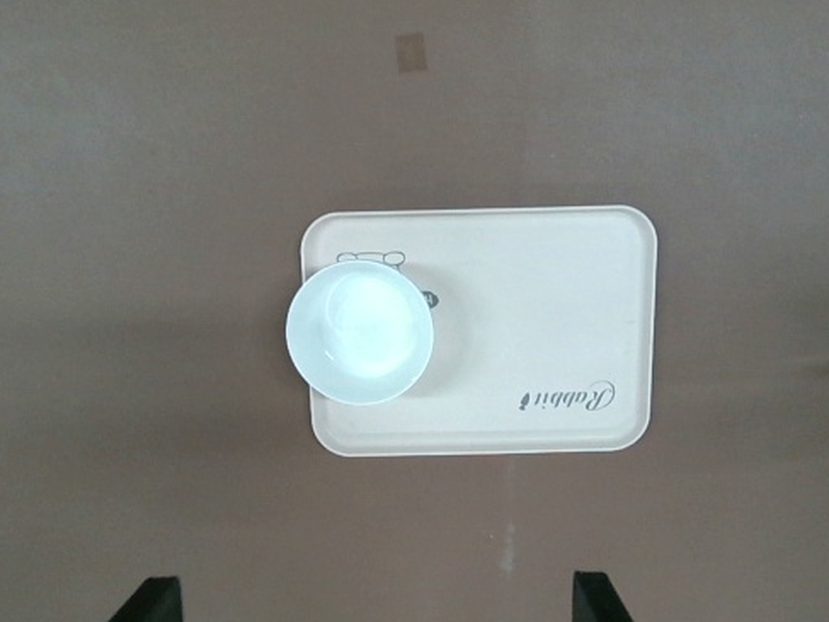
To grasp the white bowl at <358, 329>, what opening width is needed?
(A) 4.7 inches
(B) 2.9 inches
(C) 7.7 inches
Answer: A
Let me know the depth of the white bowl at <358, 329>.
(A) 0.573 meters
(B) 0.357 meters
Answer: A
